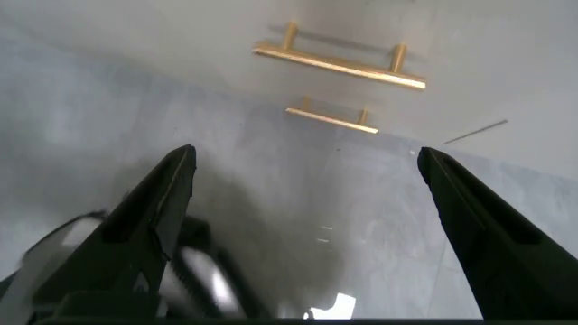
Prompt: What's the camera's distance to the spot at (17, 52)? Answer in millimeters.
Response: Its depth is about 816 mm.

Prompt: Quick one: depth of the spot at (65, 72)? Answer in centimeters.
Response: Roughly 79.1 cm.

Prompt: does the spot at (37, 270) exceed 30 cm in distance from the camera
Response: yes

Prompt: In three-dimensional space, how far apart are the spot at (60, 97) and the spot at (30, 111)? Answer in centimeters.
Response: Somewhere around 9.7 cm.

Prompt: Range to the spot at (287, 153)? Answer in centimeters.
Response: Depth: 68.8 cm.

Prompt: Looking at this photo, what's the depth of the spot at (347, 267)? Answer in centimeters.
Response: It's roughly 64.4 cm from the lens.

